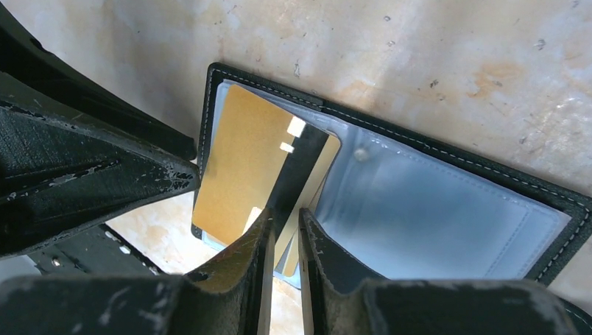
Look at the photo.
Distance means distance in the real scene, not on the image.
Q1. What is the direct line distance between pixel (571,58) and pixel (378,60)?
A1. 58 mm

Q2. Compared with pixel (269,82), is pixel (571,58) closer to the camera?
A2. yes

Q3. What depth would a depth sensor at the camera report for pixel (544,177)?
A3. 108 mm

